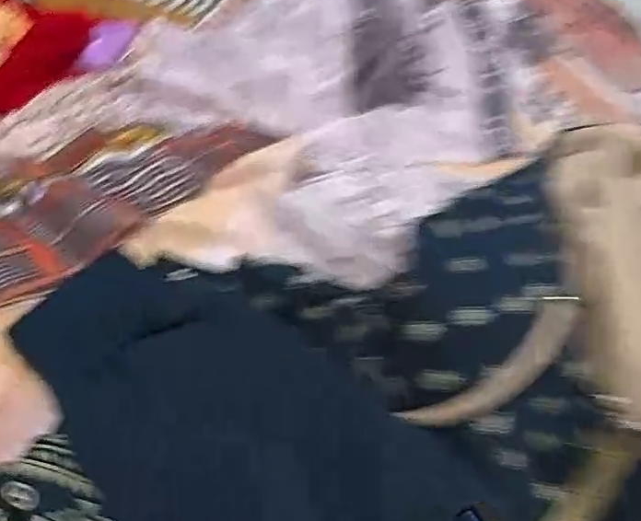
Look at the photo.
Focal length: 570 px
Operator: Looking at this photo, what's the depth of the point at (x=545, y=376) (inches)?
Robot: 8.9
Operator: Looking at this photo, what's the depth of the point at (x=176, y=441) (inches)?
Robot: 9.0
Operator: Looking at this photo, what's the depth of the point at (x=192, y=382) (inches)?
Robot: 9.8
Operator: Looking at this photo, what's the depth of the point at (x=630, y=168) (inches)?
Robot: 11.3
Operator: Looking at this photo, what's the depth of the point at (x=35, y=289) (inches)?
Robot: 10.7
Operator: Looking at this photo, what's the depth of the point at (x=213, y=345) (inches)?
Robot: 10.4
